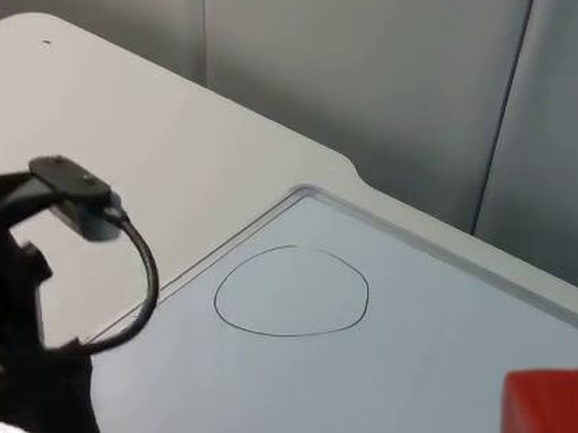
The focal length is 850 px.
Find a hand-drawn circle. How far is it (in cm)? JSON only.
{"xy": [291, 291], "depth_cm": 74.9}
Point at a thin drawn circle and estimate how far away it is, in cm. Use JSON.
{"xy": [268, 250], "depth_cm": 78.7}
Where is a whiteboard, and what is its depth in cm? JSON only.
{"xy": [299, 414], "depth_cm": 64.9}
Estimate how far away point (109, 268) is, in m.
0.750
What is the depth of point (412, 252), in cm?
81.2
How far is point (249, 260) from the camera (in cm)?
77.2
